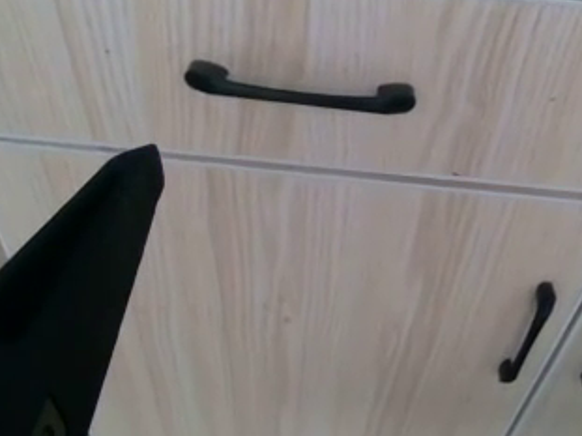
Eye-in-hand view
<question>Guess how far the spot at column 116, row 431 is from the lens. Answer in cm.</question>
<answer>71.4 cm</answer>
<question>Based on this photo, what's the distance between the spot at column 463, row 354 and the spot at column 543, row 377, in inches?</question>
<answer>3.3 in</answer>
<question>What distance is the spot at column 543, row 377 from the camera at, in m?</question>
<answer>0.554 m</answer>
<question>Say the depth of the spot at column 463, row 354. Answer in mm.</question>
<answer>543 mm</answer>
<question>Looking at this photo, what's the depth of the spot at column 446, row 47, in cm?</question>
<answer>33.6 cm</answer>
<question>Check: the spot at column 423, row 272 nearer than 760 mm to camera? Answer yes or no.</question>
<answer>yes</answer>
